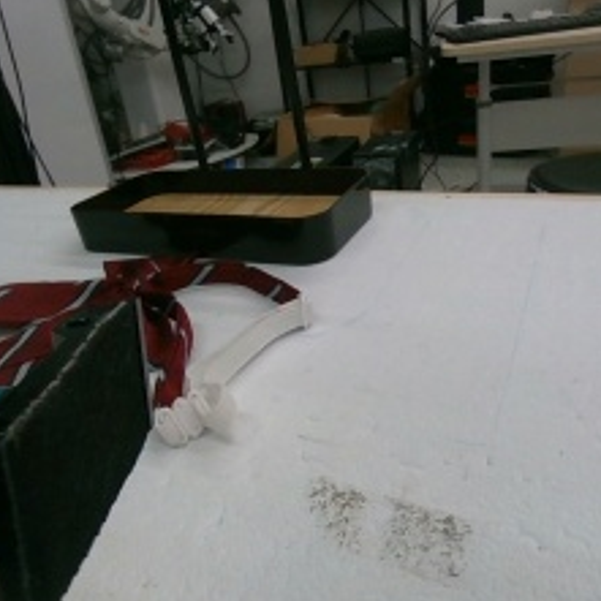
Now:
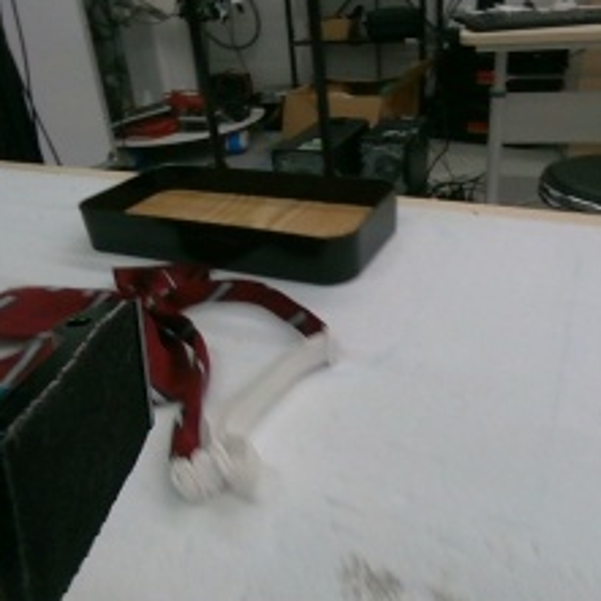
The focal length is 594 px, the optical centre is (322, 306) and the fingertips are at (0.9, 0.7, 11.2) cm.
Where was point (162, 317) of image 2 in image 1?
[147, 296]
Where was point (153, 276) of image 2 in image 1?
[141, 264]
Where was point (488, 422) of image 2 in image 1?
[450, 365]
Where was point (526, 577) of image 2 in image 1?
[479, 484]
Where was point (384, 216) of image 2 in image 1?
[359, 201]
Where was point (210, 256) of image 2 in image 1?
[195, 247]
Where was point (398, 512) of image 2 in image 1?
[363, 442]
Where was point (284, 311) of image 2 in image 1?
[262, 287]
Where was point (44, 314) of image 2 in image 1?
[39, 302]
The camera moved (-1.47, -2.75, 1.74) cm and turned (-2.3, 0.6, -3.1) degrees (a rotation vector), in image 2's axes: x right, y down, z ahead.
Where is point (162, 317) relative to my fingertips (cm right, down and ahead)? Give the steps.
Match in image 1: (147, 296)
Lens distortion: small
With the camera's turn undone = (147, 296) rotated by (2.3, -0.6, 3.1) degrees = (141, 262)
Shift in y = 262 - 317 = -55 px
Pixels from centre = 262 - 306 = -44 px
Depth = (focal length * move down - pixels from centre * move ahead) / shift = (594 * (-2.75) - (-44) * 1.74) / (-55) = (-1633.5 - (-76.56)) / (-55) = -1556.94 / (-55) = 28.3 cm
Right of the camera = (x - centre x) * depth / focal length = (162 - 322) * 28.3 / 594 = -7.6 cm
Down from the camera = (y - centre y) * depth / focal length = (317 - 306) * 28.3 / 594 = 0.5 cm
From the fingertips = (right, down, depth) - fingertips = (-7.6, 0.5, 28.3) - (0.9, 0.7, 11.2) = (-8.5, -0.2, 17.1) cm
Between the fingers? no
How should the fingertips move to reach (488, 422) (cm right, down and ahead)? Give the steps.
Match in image 1: (450, 365)
Lens distortion: small
With the camera's turn undone = (450, 365) rotated by (2.3, -0.6, 3.1) degrees = (440, 348)
Shift in y = 348 - 422 = -74 px
Pixels from centre = 348 - 306 = 42 px
Depth = (focal length * move down - pixels from centre * move ahead) / shift = (594 * (-2.75) - 42 * 1.74) / (-74) = (-1633.5 - 73.08) / (-74) = -1706.58 / (-74) = 23.1 cm
Right of the camera = (x - centre x) * depth / focal length = (488 - 322) * 23.1 / 594 = 6.5 cm
Down from the camera = (y - centre y) * depth / focal length = (422 - 306) * 23.1 / 594 = 4.5 cm
From the fingertips = (right, down, depth) - fingertips = (6.5, 4.5, 23.1) - (0.9, 0.7, 11.2) = (5.6, 3.8, 11.9) cm
Between the fingers? no
